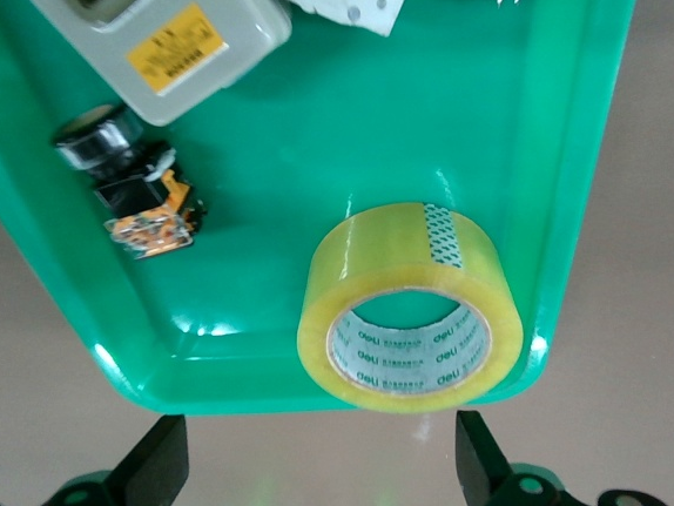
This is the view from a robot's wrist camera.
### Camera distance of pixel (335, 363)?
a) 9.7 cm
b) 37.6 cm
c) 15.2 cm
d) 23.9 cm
d

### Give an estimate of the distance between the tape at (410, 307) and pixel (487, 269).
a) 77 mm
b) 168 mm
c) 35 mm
a

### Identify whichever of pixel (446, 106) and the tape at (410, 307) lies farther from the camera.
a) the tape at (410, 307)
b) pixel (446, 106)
a

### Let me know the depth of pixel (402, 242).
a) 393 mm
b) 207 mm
b

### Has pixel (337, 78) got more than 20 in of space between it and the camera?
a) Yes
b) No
b

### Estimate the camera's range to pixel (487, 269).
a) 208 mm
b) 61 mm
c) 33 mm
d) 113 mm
a

